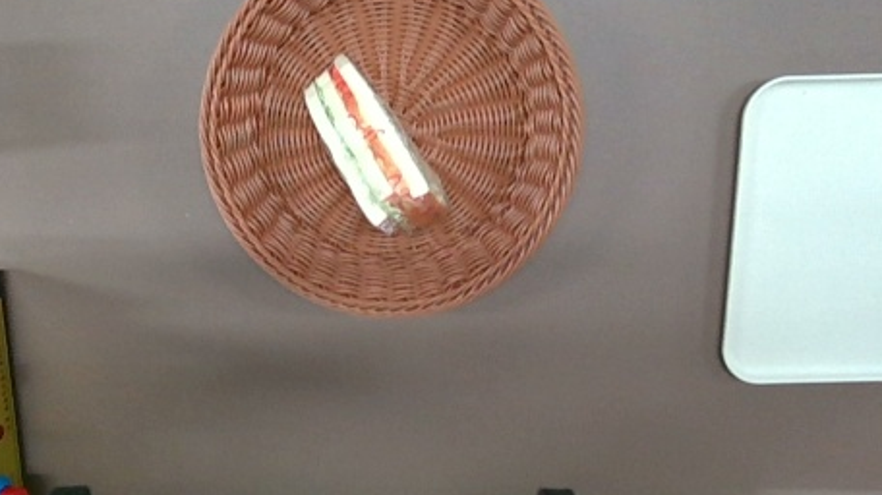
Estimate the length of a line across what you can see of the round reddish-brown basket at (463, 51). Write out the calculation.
Physical size ≈ 29.0 cm
Edge pixels: (221, 39), (562, 209)
Apparent size = √((562 - 221)² + (209 - 39)²) = 381 px
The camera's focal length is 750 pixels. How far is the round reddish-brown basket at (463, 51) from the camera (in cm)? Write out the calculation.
Distance = focal length × physical size / apparent size = 750 × 29.0 / 381 = 57.1 cm
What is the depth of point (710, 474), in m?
0.695
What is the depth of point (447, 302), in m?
0.604
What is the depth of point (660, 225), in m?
0.640
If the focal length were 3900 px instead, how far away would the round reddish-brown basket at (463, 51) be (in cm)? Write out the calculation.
Distance = focal length × physical size / apparent size = 3900 × 29.0 / 381 = 296.9 cm
